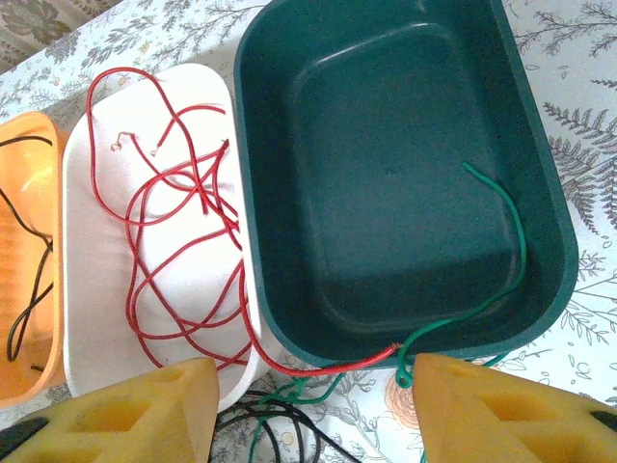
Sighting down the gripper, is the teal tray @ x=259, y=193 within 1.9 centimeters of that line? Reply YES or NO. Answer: NO
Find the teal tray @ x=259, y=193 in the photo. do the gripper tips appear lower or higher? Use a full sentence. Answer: The gripper tips are lower in the photo.
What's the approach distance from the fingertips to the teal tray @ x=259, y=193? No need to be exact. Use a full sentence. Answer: For the fingertips to be even with the teal tray @ x=259, y=193, the arm must advance 16 centimeters.
